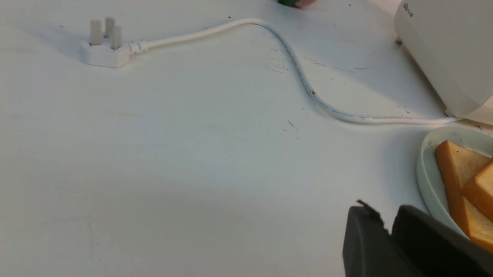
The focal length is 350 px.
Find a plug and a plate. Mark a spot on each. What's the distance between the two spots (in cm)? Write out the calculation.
Plug: at (105, 52), depth: about 29.0 cm
Plate: at (470, 139), depth: about 38.0 cm
Offset across the image: about 36.7 cm
Depth offset = 38.0 - 29.0 = 9.0 cm
Distance = sqrt(offset across the image^2 + depth offset^2) = sqrt(36.7^2 + 9.0^2) = 37.8 cm
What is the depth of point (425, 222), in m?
0.102
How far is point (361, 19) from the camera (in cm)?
55.3
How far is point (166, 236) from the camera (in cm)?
20.9
